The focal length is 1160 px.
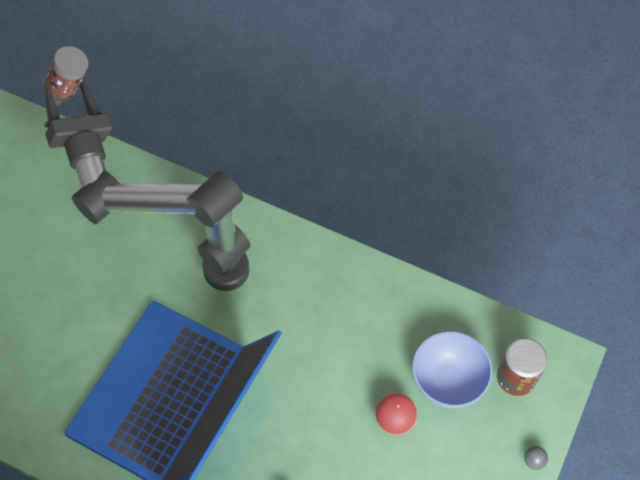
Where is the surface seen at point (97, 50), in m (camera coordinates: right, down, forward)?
(-0.636, -0.542, 3.309)

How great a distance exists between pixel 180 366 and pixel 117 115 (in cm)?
126.6

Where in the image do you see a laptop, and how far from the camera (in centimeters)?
[167,395], 210.1 centimeters

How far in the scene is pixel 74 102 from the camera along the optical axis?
3227mm

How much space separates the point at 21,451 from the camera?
2.06m

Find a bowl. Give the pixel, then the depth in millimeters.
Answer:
(452, 369), 2148 millimeters

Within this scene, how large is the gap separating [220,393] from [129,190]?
0.39 m

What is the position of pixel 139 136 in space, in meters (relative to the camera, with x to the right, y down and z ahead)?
(-0.496, -0.285, 3.182)

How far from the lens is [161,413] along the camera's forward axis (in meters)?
2.08

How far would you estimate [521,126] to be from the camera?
10.601 feet

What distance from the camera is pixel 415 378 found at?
2080 millimetres

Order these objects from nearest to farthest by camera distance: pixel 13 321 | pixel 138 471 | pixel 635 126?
pixel 138 471 < pixel 13 321 < pixel 635 126

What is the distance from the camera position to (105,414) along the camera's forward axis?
2.08m

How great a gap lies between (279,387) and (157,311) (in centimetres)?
27.3

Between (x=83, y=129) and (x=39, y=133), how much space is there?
1.035ft

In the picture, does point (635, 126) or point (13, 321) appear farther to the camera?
point (635, 126)

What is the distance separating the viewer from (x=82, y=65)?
2087mm

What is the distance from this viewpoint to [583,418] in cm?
284.7

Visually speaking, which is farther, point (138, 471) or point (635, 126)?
point (635, 126)
